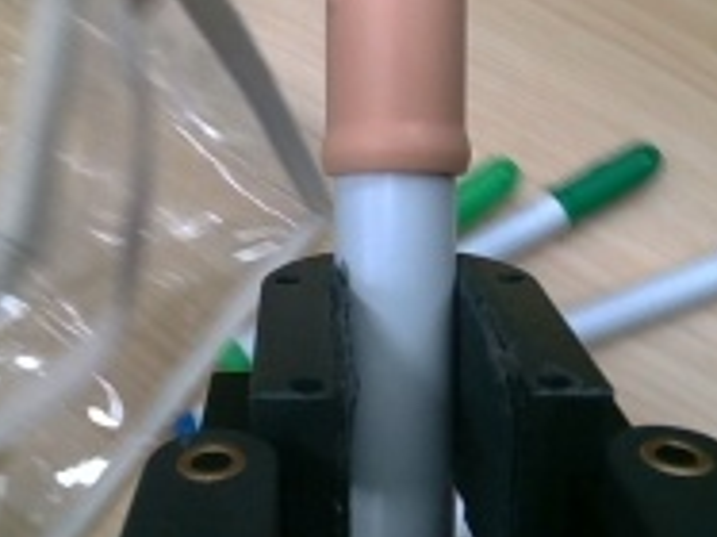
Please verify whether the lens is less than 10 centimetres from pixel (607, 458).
Yep
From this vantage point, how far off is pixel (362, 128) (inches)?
3.9 inches
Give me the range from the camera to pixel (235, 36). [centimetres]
21.1 centimetres
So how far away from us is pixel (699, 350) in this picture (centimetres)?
31.1 centimetres
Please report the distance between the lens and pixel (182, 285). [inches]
12.8 inches
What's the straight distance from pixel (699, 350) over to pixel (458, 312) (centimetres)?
24.1 centimetres
